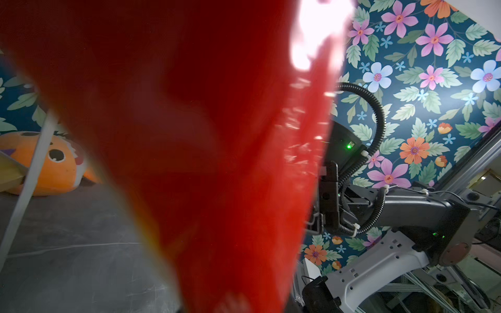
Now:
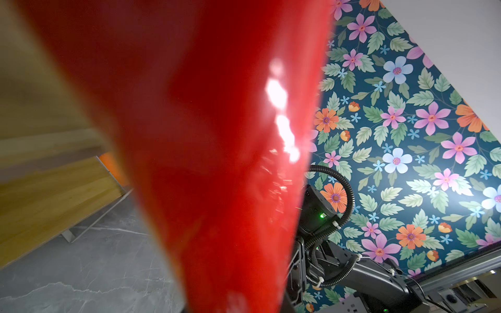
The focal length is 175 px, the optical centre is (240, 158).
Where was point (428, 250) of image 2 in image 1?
[435, 158]
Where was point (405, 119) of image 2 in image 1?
[373, 29]
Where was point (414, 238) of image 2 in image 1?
[418, 150]
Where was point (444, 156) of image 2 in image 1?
[422, 54]
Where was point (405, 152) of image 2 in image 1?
[383, 64]
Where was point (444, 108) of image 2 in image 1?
[409, 3]
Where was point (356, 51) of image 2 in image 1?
out of view
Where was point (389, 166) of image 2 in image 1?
[371, 85]
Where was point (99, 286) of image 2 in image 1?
out of view
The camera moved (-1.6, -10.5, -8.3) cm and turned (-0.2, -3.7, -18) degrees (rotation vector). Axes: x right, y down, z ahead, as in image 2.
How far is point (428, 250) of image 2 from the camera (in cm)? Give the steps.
Match in image 1: (435, 158)
Lens distortion: small, but non-square pixels can throw off triangulation
Estimated depth ≈ 63.2 cm
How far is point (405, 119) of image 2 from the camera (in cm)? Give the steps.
Match in image 1: (373, 29)
Lens distortion: small, but non-square pixels can throw off triangulation
Estimated depth ≈ 61.8 cm
